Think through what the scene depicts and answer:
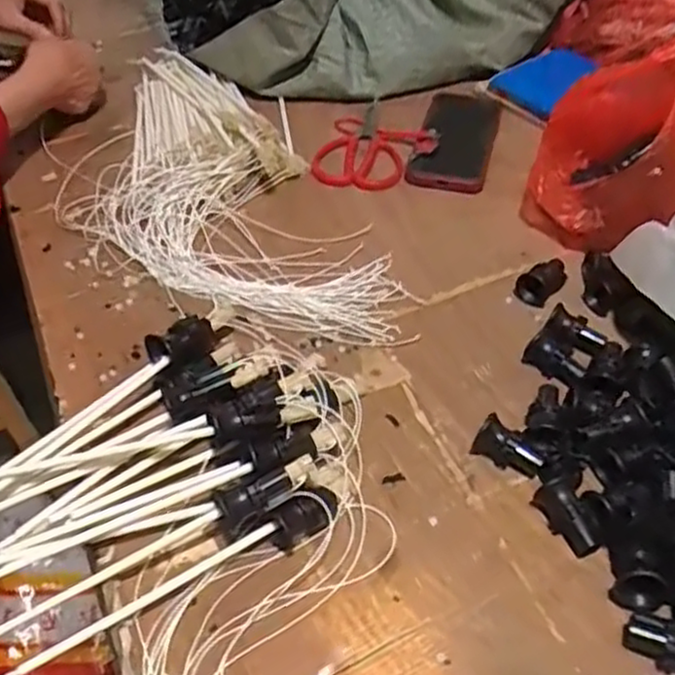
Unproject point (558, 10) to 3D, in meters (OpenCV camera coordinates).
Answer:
(0.263, -0.388, 0.831)

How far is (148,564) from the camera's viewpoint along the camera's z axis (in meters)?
0.43

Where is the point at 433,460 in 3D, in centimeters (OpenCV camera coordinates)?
(6.8, 8.7, 49.5)

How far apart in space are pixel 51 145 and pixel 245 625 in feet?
1.89

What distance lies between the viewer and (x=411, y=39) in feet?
2.58

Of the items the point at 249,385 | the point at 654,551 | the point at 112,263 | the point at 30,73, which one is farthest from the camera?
the point at 30,73

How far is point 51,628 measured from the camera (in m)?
0.87

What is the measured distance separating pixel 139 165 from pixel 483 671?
0.53 metres

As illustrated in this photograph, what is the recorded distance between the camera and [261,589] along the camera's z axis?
0.43 m

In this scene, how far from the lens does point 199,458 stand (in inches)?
18.61

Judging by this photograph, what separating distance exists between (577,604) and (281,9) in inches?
24.73

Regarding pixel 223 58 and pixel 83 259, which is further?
pixel 223 58

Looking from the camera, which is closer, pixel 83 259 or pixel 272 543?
pixel 272 543

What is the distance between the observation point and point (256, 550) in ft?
1.45

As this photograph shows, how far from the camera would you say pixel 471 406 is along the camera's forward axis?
528 mm

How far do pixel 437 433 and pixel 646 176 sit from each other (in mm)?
278

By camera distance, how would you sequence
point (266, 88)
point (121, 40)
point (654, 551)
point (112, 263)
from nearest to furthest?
1. point (654, 551)
2. point (112, 263)
3. point (266, 88)
4. point (121, 40)

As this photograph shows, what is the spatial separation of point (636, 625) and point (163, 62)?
2.533 feet

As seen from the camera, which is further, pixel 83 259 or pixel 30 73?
pixel 30 73

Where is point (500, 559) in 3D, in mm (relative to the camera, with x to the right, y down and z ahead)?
(103, 141, 443)

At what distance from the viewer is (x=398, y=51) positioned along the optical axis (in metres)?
0.79

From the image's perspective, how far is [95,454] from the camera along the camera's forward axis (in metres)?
0.46

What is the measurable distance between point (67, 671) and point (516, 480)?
2.191ft
